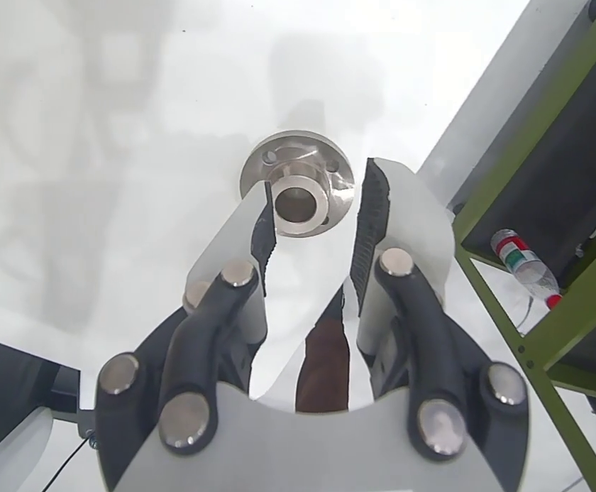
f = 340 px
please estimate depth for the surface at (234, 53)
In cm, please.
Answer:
About 13.4 cm.
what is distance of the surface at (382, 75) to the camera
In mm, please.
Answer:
Close to 135 mm.
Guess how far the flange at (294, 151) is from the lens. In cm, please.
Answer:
Approximately 14.9 cm.
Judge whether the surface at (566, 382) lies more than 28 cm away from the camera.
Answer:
yes
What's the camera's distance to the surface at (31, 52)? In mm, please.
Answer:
138 mm, roughly.
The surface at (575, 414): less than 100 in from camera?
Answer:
yes
